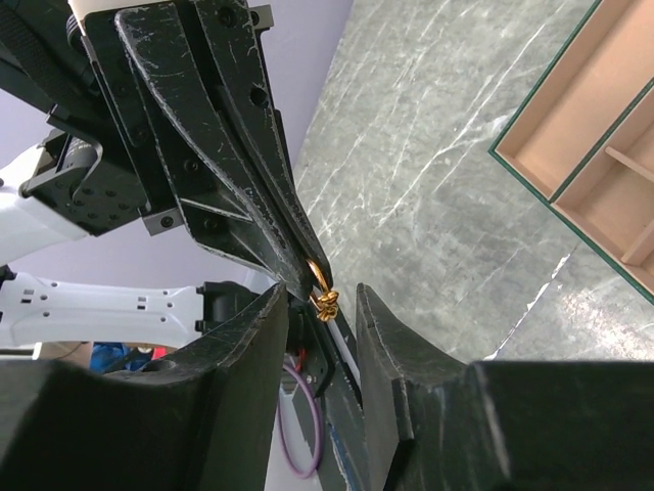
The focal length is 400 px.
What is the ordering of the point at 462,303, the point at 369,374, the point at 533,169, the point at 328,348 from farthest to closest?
the point at 328,348 → the point at 462,303 → the point at 533,169 → the point at 369,374

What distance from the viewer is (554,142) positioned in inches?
10.40

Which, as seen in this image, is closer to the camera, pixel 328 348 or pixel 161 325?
pixel 161 325

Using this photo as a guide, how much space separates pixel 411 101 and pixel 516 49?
13.0 centimetres

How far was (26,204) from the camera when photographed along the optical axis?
0.263 m

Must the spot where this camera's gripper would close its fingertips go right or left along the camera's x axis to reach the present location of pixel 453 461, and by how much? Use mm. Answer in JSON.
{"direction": "right", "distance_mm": 17}

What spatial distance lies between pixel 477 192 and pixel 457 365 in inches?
10.72

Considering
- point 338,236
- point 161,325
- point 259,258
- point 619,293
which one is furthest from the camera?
point 338,236

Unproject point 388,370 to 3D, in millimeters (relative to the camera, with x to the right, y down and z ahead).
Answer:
(10, 23, 71)

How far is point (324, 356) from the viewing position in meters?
0.484

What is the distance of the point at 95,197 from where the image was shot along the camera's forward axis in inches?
10.38

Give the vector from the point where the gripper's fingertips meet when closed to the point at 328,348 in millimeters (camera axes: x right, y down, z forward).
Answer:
(-2, 109, 341)

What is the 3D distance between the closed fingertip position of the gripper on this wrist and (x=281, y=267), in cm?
1.8

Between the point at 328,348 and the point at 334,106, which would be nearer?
the point at 328,348

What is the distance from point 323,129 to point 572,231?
441 mm

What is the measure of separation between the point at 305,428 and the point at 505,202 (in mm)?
380

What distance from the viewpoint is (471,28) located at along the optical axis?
14.11 inches

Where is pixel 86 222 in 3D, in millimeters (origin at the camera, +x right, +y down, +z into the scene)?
(-176, -15, 283)

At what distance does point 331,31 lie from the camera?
0.636 m

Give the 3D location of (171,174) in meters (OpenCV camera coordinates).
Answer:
(-0.071, -0.030, 0.174)

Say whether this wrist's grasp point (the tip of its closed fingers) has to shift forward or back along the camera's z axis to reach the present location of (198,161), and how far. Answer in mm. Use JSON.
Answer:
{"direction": "forward", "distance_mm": 28}

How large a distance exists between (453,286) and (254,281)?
535 millimetres

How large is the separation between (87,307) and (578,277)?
44.7cm

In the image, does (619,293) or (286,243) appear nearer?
(286,243)

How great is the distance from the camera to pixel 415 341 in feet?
0.299

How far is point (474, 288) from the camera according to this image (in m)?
0.310

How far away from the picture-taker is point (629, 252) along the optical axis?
0.654ft
